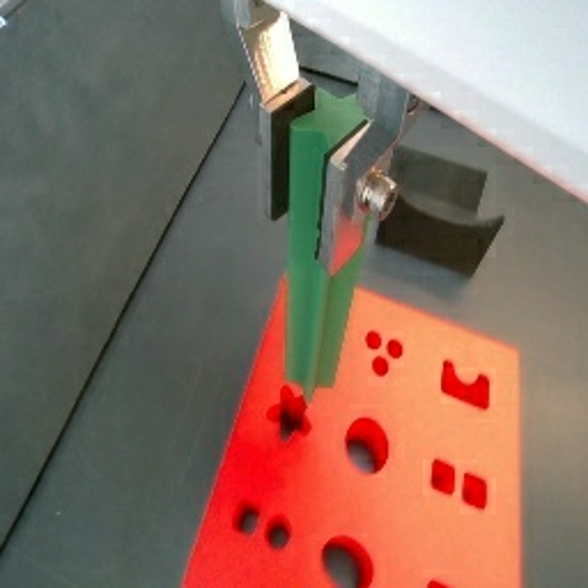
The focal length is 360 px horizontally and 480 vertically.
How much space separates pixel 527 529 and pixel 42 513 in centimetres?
42.8

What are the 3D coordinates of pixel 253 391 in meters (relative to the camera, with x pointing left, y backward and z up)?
(0.029, -0.314, -0.062)

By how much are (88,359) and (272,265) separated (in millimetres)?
210

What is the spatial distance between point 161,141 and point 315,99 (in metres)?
0.364

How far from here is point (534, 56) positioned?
0.064m

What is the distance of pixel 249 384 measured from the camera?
0.316 meters

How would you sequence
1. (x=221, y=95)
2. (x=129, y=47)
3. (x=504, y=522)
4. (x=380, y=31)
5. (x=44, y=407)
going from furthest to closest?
(x=221, y=95) → (x=129, y=47) → (x=44, y=407) → (x=504, y=522) → (x=380, y=31)

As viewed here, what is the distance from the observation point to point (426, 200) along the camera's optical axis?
0.472 metres

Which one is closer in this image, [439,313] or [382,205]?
[382,205]

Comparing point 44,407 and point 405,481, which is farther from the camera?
point 44,407

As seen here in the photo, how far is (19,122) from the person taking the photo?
1.117 ft

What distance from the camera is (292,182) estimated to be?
14.5 centimetres

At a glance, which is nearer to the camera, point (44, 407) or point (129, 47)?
point (44, 407)

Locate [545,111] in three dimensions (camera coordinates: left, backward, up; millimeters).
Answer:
(-46, -63, 25)

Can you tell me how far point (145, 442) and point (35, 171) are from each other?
22.4cm

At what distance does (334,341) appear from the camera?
206mm

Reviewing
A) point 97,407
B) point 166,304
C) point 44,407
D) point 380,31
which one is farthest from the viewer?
point 166,304

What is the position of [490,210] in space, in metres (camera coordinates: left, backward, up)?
(-0.271, -0.476, 0.086)

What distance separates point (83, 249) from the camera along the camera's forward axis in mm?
370

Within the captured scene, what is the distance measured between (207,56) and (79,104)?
0.690 ft

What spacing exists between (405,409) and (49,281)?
1.126 feet

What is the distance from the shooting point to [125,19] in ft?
1.422

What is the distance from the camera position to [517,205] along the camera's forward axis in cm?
48.0
